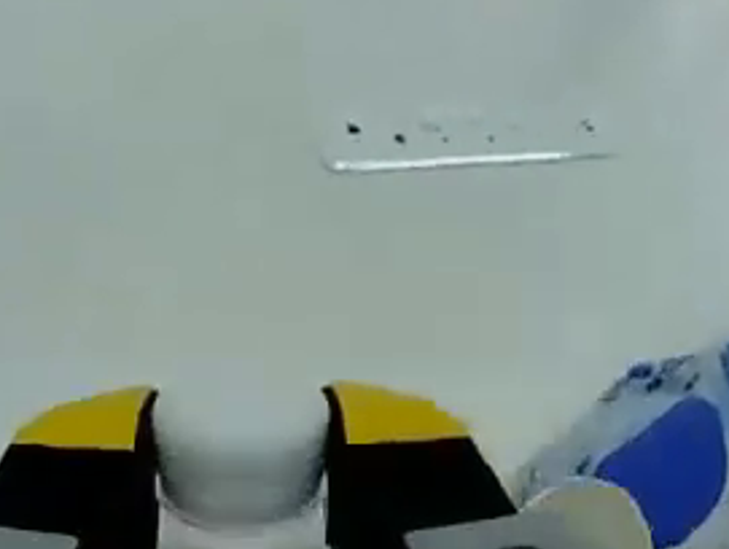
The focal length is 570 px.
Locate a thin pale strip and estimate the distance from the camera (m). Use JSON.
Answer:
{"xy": [469, 143], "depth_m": 0.407}

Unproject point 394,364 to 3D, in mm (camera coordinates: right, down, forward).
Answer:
(16, 46, 288)

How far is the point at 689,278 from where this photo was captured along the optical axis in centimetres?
39.4

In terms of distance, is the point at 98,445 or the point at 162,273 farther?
the point at 162,273

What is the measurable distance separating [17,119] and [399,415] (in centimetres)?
32.0

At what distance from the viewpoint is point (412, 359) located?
29.3cm

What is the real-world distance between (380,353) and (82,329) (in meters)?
0.146

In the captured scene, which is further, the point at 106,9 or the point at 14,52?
the point at 106,9

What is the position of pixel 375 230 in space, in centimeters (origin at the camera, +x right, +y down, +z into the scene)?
(0.6, -2.6, 33.4)

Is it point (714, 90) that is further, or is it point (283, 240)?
point (714, 90)

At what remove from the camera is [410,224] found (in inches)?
13.56

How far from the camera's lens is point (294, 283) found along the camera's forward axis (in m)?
0.298

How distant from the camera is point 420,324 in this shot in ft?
1.006

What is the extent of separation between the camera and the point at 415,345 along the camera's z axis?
0.297 meters

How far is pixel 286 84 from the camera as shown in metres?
0.388

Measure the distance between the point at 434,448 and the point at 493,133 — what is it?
36.9 centimetres

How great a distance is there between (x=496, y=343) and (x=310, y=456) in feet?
0.769

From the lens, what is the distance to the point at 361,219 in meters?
0.336
